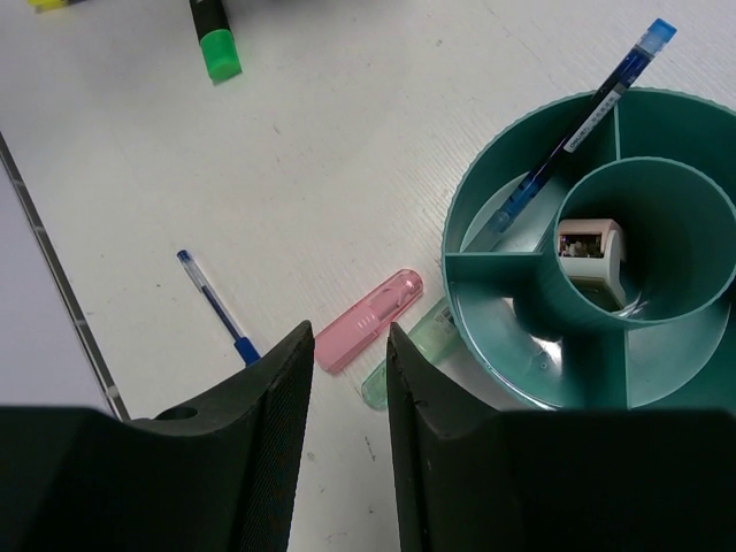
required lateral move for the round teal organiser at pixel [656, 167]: right
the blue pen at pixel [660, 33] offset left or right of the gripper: right: 12 cm
